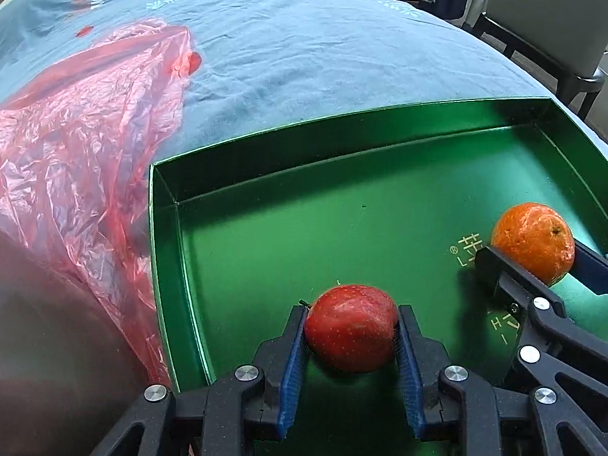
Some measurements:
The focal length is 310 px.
The width of the small round red apple is 1.2 inches.
Of the small round red apple and the shallow green metallic rectangular tray, the one farther from the camera is the shallow green metallic rectangular tray.
